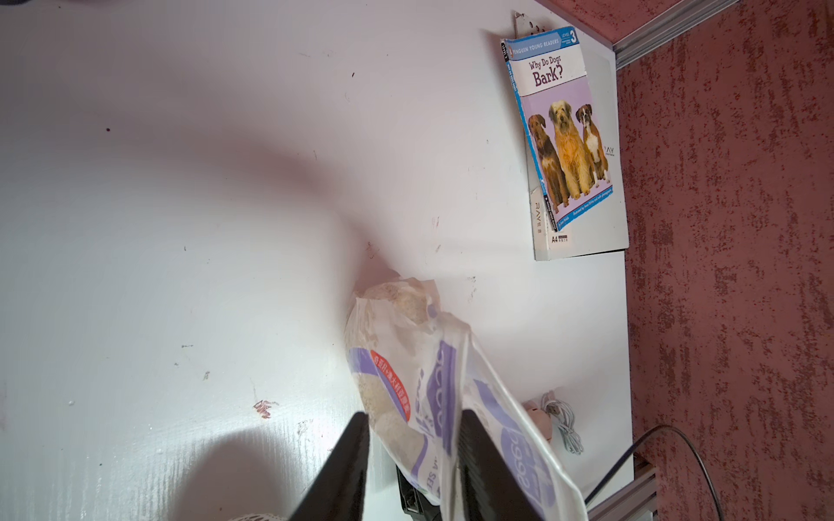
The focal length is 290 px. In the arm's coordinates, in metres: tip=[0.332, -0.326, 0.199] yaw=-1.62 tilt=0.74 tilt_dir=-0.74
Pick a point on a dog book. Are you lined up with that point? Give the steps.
Dog book: at (545, 64)
Spot straight below the gripper: (307, 335)
Error right in the image ≈ 0.283 m
Error up in the image ≈ 0.310 m
Image right, in the arm's axes = (cos(yaw), sin(yaw)) = (cos(-1.62), sin(-1.62)) = (-0.049, -0.999)
Image up, in the arm's axes = (-sin(yaw), cos(yaw)) = (0.999, -0.049)
Move = error right × image right + error up × image up = 0.283 × (-0.049, -0.999) + 0.310 × (0.999, -0.049) = (0.296, -0.298) m
New position = tip + move = (0.332, -0.326) + (0.296, -0.298) = (0.628, -0.624) m
Length of the move = √(0.296² + (-0.298)²) = 0.420 m
Lined up (within 0.02 m)? 0.420 ≥ 0.02, so no
